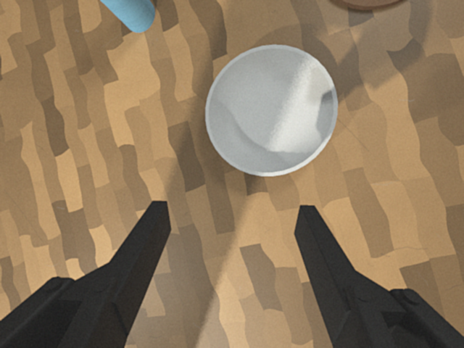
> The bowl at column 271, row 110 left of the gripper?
no
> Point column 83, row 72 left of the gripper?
yes
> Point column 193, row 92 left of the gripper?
yes
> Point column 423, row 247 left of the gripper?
no
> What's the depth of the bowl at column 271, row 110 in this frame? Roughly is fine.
18 centimetres from the camera.
